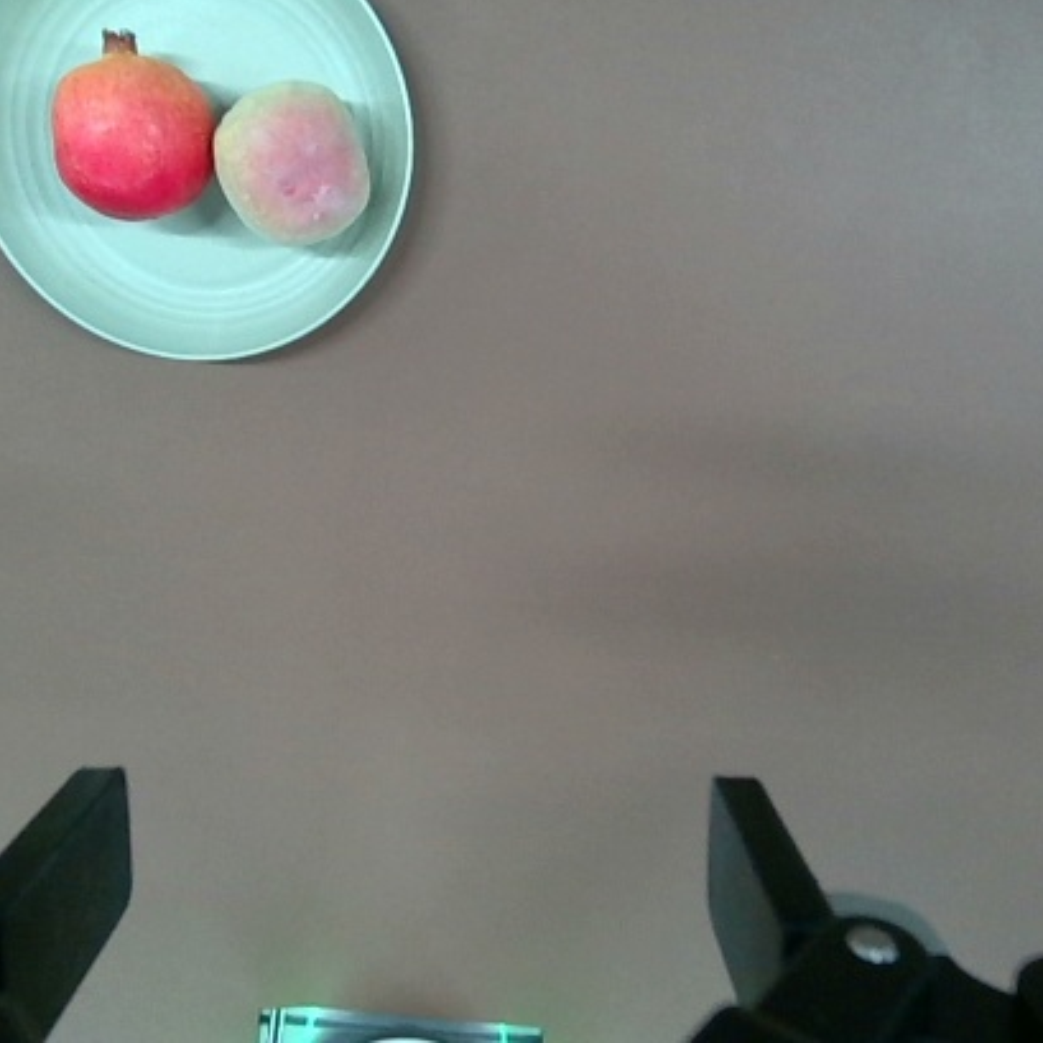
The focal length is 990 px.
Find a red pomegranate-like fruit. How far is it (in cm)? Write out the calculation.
Location: (133, 136)
Endpoints: (85, 200), (179, 70)
Apparent size = sqrt((179 - 85)^2 + (200 - 70)^2) = 160 px
Real size ≈ 7.8 cm
Distance from the camera = focal length * real size / apparent size = 990 * 7.8 / 160 = 48.3 cm
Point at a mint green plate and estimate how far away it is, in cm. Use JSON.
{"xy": [184, 307], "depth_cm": 53.5}
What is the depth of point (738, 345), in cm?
55.9
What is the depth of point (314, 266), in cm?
53.0
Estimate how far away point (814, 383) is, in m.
0.566
